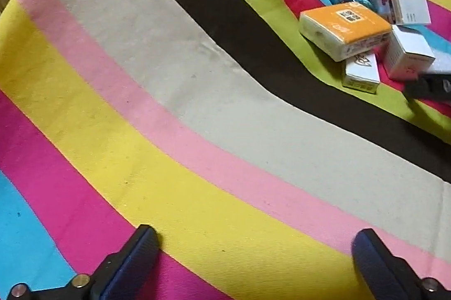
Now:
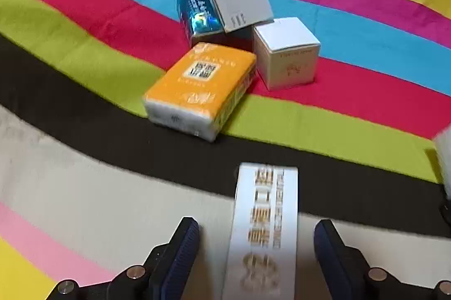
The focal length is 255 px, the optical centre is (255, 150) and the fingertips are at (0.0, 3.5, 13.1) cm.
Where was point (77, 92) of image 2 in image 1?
[273, 43]
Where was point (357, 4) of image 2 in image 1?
out of view
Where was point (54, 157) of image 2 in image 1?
[246, 88]
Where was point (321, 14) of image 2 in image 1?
[449, 49]
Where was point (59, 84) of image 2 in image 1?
[258, 31]
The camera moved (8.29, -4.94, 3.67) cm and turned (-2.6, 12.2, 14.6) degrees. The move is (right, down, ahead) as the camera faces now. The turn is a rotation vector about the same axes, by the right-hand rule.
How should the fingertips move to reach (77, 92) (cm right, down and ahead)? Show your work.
In image 1: (273, 43)
Lens distortion: too large to triangulate
Estimated depth ~ 15.0 cm
Right of the camera ~ -13.0 cm
Down from the camera ~ -4.2 cm
From the fingertips = (right, down, depth) - fingertips = (-13.0, -4.2, 15.0) - (0.0, 3.5, 13.1) = (-13.0, -7.7, 1.9) cm
Between the fingers? no
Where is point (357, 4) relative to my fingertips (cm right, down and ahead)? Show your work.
In image 1: out of view, so can't triangulate
Estimated depth ~ 22.3 cm
Right of the camera ~ 10.9 cm
Down from the camera ~ -15.6 cm
From the fingertips = (right, down, depth) - fingertips = (10.9, -15.6, 22.3) - (0.0, 3.5, 13.1) = (10.9, -19.1, 9.2) cm
Between the fingers? no
